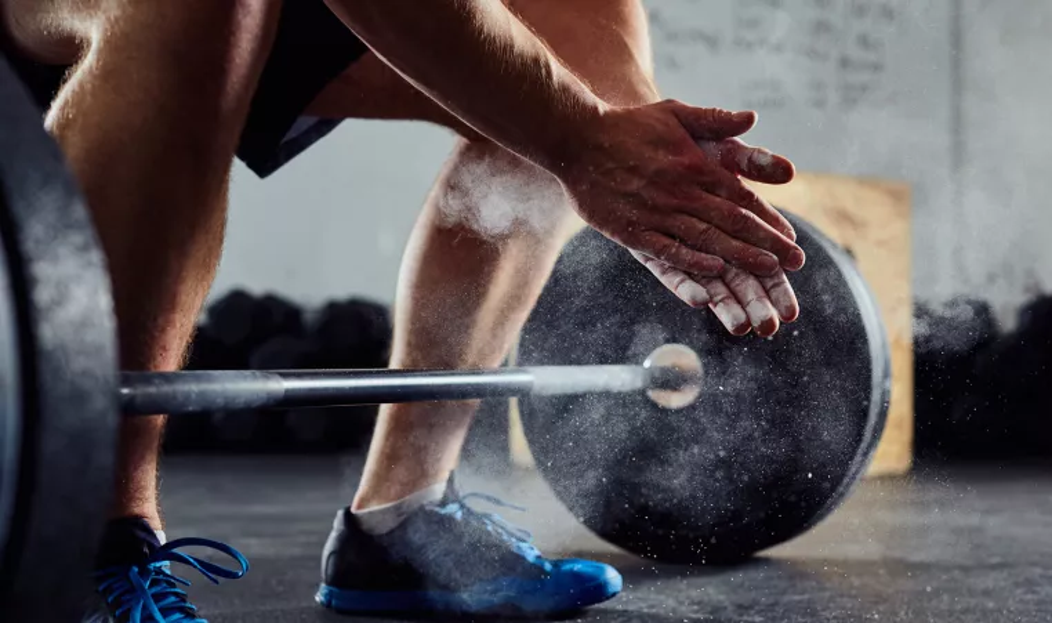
The direct distance between the black weight plate at 736,423 and the white sock at 396,510 works out to 0.41 m.
The vector from the knurled barbell shaft at 369,386 to the sneaker sole at 472,598 has a length of 0.35 m.
The estimated depth of the white sock at 396,510 from the camera is 1.84 m.
The Euclidean distance from the point at 620,419 to the point at 406,2 measures 0.70 m.
The segment joining the point at 659,437 and the point at 856,300 has a length of 0.28 m.
